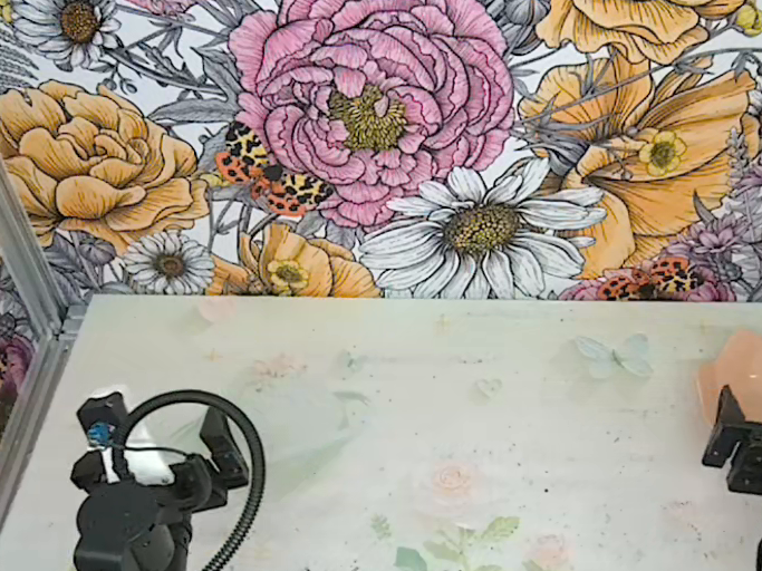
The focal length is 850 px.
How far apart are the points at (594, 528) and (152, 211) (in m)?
0.71
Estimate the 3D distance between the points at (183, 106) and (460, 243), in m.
0.41
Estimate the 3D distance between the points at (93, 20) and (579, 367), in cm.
74.0
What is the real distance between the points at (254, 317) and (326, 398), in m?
0.19
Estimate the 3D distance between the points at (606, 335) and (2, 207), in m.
0.83
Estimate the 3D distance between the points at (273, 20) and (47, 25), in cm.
25.4
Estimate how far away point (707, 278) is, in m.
1.25
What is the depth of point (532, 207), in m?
1.15
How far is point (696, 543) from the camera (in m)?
1.00
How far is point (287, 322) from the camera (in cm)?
124.2
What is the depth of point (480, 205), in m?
1.15
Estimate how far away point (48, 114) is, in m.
1.03
